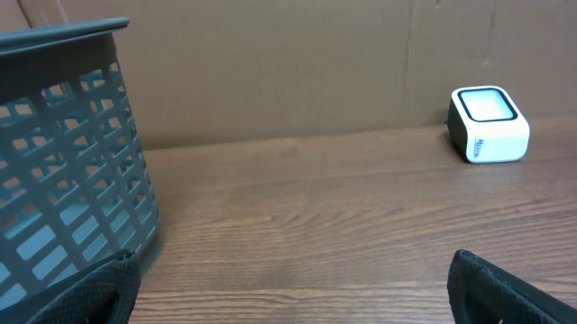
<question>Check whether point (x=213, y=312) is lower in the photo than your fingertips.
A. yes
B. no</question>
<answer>A</answer>
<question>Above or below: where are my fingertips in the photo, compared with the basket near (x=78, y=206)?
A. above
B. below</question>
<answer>B</answer>
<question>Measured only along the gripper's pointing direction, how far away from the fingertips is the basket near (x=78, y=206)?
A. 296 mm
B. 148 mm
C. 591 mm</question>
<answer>B</answer>
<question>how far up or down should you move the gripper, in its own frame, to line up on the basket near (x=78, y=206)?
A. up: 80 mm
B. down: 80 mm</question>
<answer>B</answer>
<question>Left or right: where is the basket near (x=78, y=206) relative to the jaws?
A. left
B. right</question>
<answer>A</answer>
